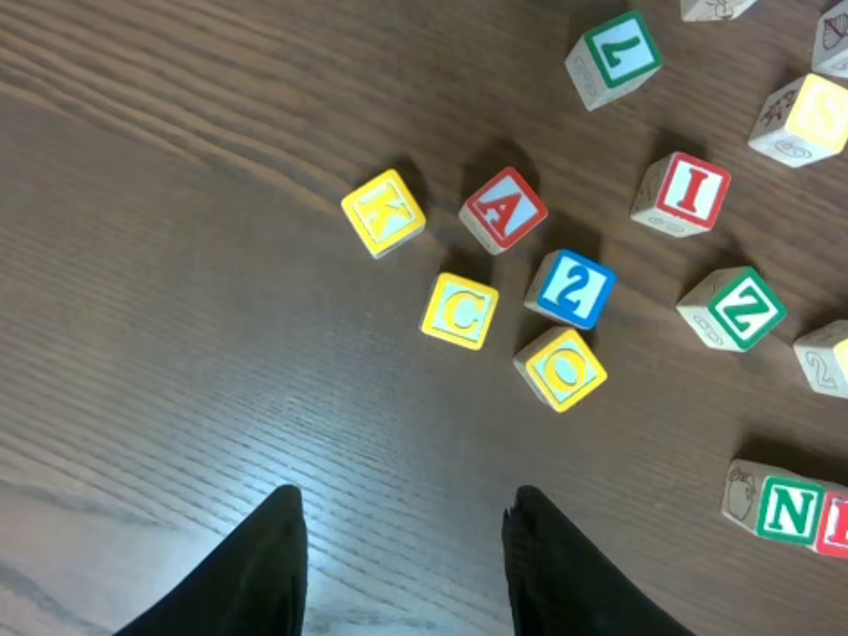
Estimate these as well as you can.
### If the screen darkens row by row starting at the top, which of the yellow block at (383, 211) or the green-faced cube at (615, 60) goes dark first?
the green-faced cube

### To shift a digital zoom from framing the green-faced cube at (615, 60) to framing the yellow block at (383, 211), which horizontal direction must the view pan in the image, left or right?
left

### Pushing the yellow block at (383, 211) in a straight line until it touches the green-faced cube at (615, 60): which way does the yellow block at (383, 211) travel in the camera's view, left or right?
right

